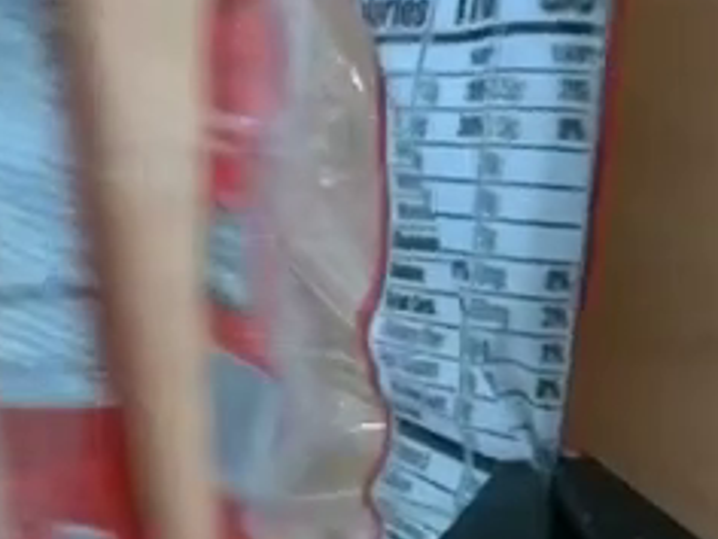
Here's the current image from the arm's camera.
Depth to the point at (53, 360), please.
Approx. 22 centimetres.
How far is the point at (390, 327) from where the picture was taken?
Approx. 13 centimetres.
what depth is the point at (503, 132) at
Approx. 11 centimetres.
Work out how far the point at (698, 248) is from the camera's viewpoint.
Approx. 13 centimetres.
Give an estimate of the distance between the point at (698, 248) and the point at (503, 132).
Approx. 4 centimetres.
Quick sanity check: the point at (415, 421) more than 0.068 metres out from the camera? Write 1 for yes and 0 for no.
1
